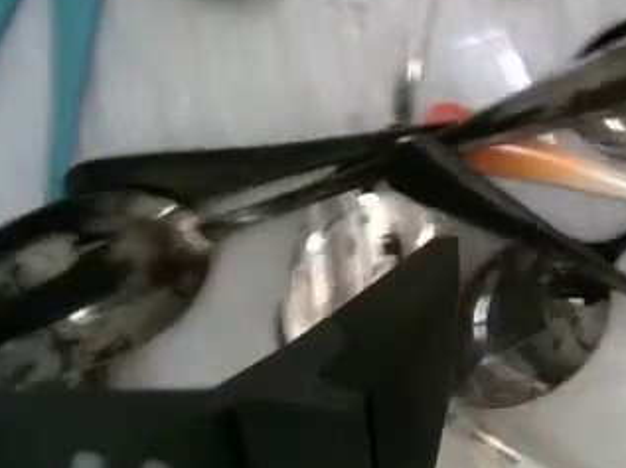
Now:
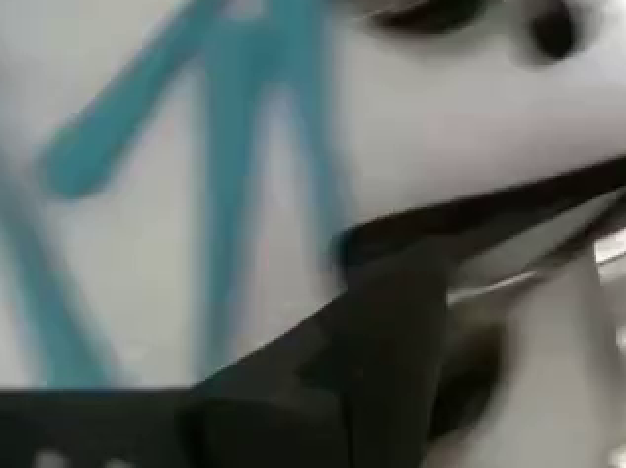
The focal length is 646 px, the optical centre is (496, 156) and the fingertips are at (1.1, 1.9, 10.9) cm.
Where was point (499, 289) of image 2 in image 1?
[218, 223]
